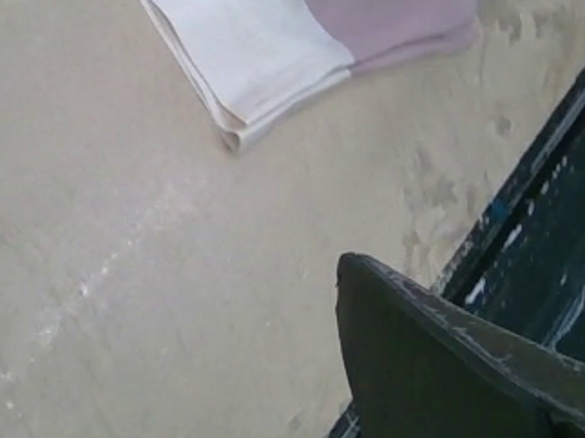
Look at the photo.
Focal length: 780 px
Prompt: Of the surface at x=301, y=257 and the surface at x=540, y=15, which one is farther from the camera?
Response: the surface at x=540, y=15

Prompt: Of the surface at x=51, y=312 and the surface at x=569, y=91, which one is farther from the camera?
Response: the surface at x=569, y=91

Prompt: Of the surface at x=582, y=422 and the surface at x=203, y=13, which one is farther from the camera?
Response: the surface at x=203, y=13

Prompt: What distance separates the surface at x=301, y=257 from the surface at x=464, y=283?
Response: 115 millimetres

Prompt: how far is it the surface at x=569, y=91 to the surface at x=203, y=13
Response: 278 millimetres

